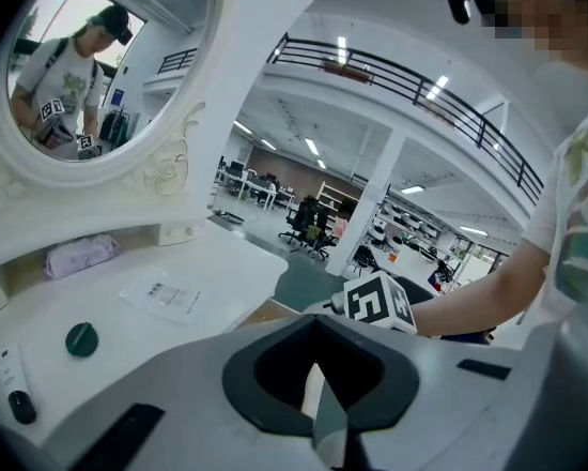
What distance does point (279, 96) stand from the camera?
7.716 ft

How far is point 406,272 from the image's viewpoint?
1.26 meters

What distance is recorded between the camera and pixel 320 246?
326.5 cm

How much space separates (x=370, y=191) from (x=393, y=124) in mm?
1051

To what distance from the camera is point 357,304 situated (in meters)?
0.17

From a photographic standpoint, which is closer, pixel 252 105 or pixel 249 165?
pixel 252 105

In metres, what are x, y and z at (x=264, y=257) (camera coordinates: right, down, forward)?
(-0.105, 0.078, 0.570)

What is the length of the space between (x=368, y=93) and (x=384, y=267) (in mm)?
2390

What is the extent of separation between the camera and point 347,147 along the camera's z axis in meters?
3.55

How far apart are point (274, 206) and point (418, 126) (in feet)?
12.32

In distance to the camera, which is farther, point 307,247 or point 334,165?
point 334,165

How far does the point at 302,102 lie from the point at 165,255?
3032 mm

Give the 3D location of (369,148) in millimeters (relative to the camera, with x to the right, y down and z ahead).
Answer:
(1628, -1951, 3087)

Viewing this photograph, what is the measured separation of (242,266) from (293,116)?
397.2 centimetres

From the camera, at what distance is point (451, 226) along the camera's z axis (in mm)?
2166

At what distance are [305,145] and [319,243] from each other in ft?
8.70

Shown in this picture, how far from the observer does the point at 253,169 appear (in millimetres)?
4374

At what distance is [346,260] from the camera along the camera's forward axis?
7.829 ft

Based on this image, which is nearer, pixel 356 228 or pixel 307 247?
pixel 356 228

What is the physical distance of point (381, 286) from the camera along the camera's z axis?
161mm

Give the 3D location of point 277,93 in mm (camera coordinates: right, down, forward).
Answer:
(-334, -2401, 2241)

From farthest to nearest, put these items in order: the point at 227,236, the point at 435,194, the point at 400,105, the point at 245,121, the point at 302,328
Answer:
the point at 245,121 > the point at 435,194 > the point at 400,105 > the point at 227,236 > the point at 302,328

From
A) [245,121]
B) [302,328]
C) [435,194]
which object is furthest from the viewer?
[245,121]
